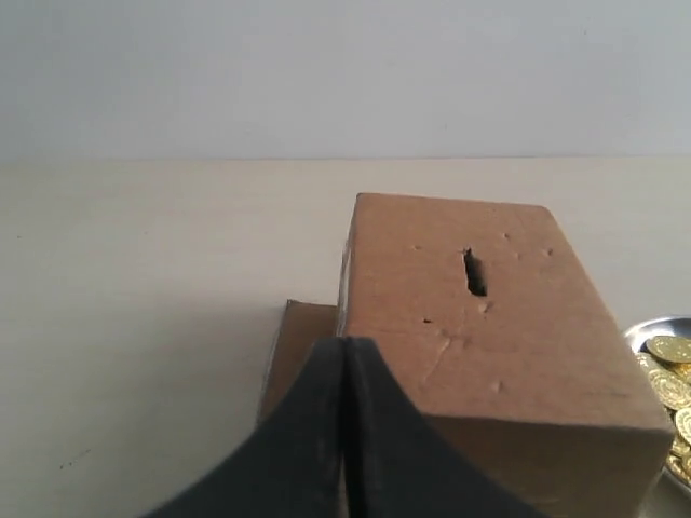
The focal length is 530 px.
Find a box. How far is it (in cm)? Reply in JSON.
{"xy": [497, 312], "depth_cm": 26.7}
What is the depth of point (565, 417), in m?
0.21
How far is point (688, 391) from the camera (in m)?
0.36
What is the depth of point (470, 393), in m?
0.22
